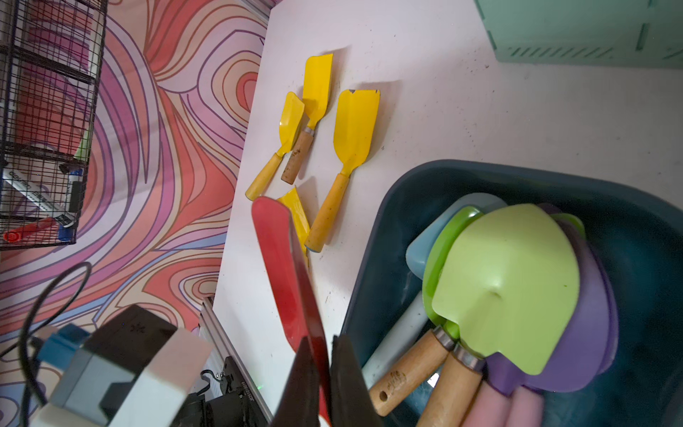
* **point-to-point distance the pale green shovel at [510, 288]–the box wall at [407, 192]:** 9.3 centimetres
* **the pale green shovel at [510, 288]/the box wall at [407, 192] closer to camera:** the pale green shovel
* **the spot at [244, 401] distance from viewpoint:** 42.0 centimetres
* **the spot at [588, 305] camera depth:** 13.6 centimetres
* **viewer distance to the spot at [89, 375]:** 9.6 centimetres
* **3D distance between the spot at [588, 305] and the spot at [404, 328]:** 12.3 centimetres
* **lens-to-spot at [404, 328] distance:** 21.7 centimetres
